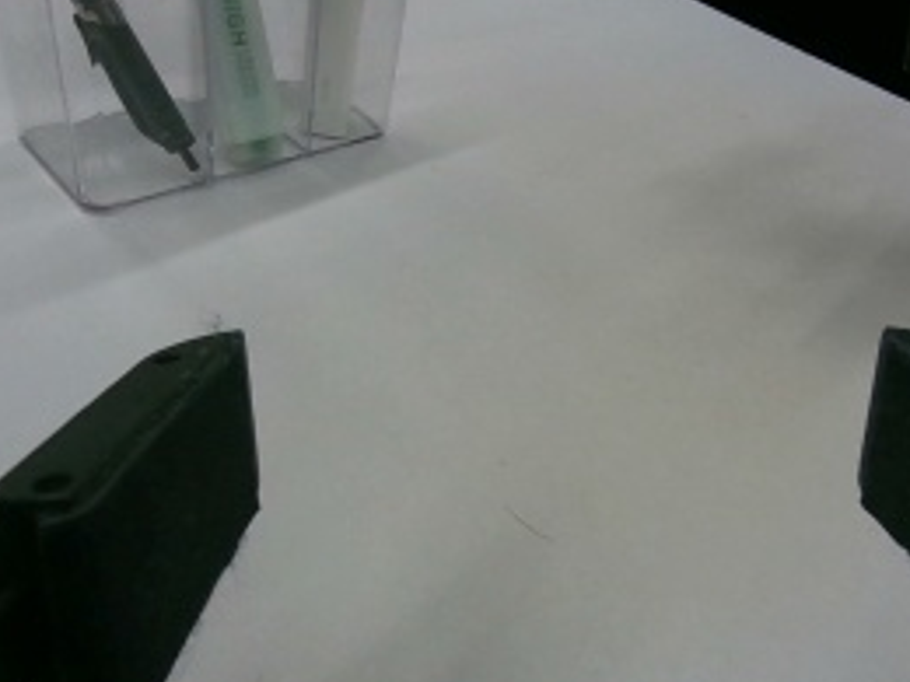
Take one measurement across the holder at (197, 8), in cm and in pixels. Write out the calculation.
Physical span ≈ 13.2 cm
Edge pixels: (1, 52), (397, 52)
Apparent span = 397 − 1 = 396 px
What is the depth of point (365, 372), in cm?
22.3
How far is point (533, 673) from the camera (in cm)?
16.8
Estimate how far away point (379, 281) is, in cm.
25.5
